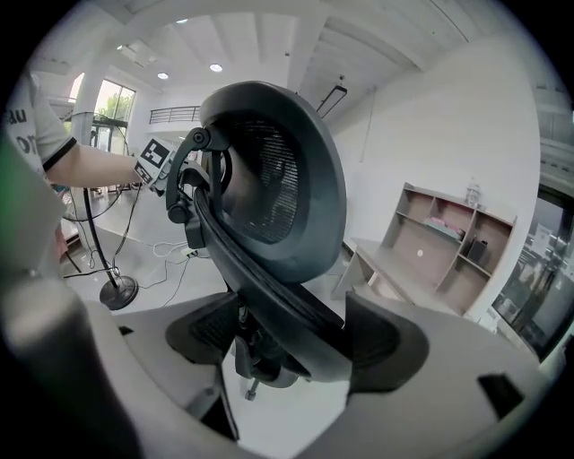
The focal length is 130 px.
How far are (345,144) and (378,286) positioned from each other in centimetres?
247.1

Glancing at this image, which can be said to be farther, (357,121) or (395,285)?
(357,121)

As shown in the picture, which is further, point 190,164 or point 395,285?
point 395,285

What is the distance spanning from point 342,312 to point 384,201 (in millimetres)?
1319

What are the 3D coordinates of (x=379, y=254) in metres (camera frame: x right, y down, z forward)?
(0.766, 0.227, 0.999)

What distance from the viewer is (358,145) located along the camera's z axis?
6.184 ft

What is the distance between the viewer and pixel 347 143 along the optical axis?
221.4cm

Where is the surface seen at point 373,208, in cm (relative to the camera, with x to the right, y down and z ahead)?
(105.4, -23.2, 150.9)

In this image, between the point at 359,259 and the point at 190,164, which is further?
the point at 359,259

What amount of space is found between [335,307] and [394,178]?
1.551 metres

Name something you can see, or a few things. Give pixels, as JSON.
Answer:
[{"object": "pale wooden desk", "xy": [404, 268]}]

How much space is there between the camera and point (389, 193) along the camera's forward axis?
4.197ft

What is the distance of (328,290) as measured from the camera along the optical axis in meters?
1.426

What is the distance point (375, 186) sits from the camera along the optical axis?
4.953 ft

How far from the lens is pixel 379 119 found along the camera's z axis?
4.546ft

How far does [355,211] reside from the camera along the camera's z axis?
186.3 centimetres

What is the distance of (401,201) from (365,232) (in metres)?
0.656

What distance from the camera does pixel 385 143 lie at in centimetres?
132.7
